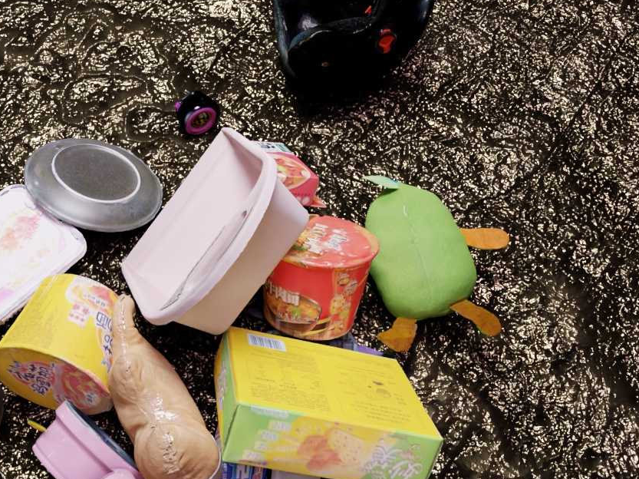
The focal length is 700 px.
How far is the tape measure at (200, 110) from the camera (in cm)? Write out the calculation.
Edge pixels: (196, 90), (196, 135)
Physical size ≈ 6.3 cm
Size in the image = 135 − 90 = 45 px
Distance = focal length × physical size / size in the image = 700 × 6.3 / 45 = 98.0 cm
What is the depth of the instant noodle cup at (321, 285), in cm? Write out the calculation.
Edge pixels: (338, 218), (296, 338)
Physical size ≈ 14.9 cm
Size in the image = √((338 − 296)² + (338 − 218)²) = 127 px
Distance = focal length × physical size / size in the image = 700 × 14.9 / 127 = 82.1 cm
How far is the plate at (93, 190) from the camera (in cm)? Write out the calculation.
Edge pixels: (26, 161), (160, 206)
Physical size ≈ 18.2 cm
Size in the image = √((160 − 26)² + (206 − 161)²) = 141 px
Distance = focal length × physical size / size in the image = 700 × 18.2 / 141 = 90.4 cm
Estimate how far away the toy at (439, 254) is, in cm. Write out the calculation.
Edge pixels: (402, 182), (402, 352)
Physical size ≈ 21.3 cm
Size in the image = 352 − 182 = 170 px
Distance = focal length × physical size / size in the image = 700 × 21.3 / 170 = 87.7 cm
